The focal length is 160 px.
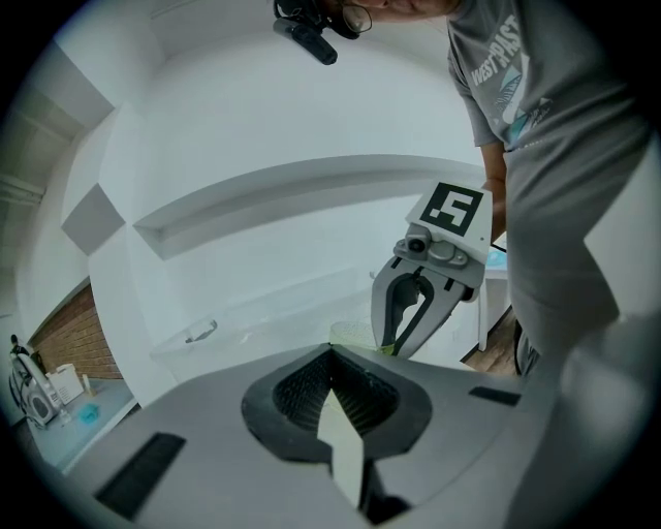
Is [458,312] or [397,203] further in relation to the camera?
[458,312]

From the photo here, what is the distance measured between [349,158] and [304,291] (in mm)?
535

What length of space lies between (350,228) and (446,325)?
0.808 metres

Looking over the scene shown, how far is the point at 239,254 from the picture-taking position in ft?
1.785

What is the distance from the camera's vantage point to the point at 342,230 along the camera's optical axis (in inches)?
24.59

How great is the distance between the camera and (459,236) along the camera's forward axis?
12.6cm

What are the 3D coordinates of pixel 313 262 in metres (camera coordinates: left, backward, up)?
(0.067, -0.605, 0.005)

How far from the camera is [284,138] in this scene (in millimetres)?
426

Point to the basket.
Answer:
(351, 334)

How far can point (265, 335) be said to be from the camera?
1.916 feet

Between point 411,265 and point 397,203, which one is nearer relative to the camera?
point 411,265

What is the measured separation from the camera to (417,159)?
0.594 m

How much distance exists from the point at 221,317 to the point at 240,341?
0.128 m

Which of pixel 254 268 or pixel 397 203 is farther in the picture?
pixel 397 203

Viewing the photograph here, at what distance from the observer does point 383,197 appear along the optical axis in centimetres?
66.0

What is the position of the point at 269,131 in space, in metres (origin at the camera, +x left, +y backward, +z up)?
(0.207, -0.411, 0.447)

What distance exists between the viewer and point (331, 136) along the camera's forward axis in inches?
18.25

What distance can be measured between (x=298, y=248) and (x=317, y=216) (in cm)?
14.7
